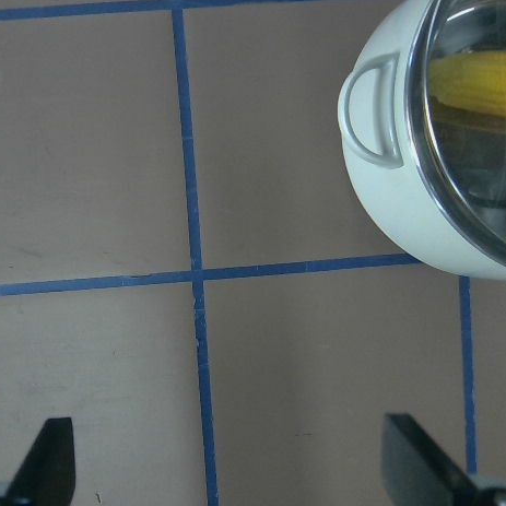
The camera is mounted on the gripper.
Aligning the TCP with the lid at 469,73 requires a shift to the right.
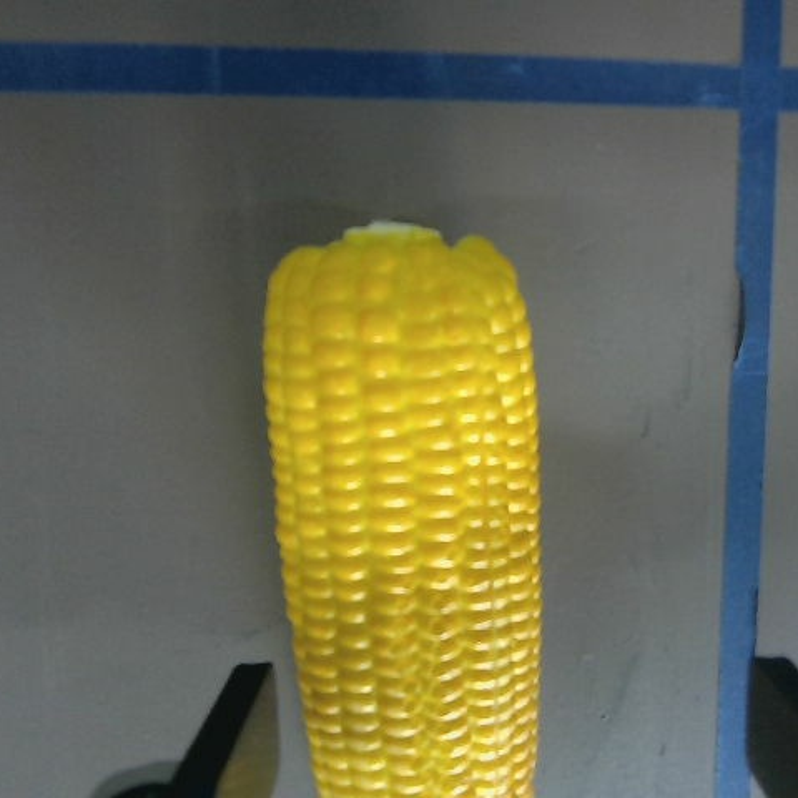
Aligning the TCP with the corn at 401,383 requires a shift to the left.
